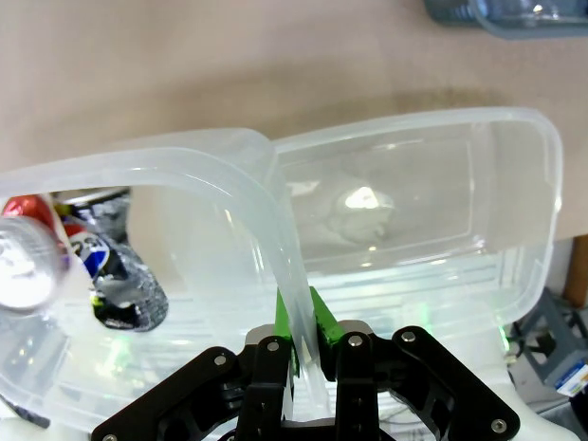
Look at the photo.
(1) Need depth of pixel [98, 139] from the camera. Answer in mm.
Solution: 336 mm.
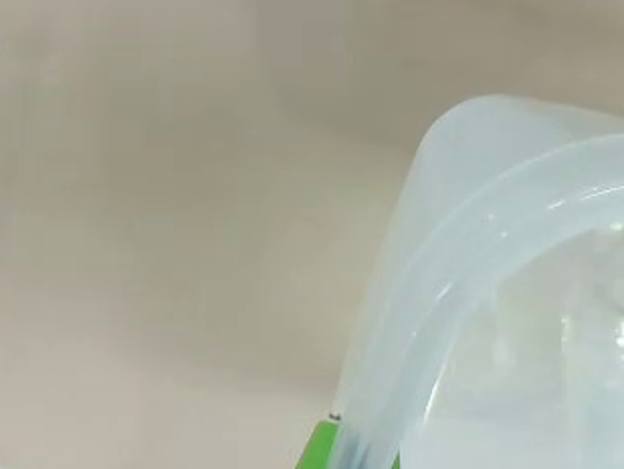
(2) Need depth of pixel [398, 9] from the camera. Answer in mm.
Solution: 314 mm.
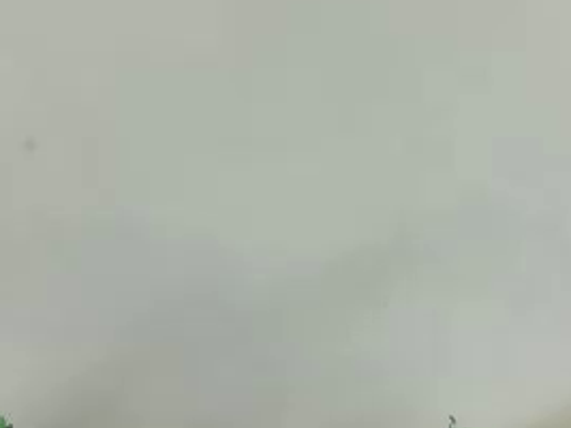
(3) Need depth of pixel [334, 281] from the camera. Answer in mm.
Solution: 241 mm.
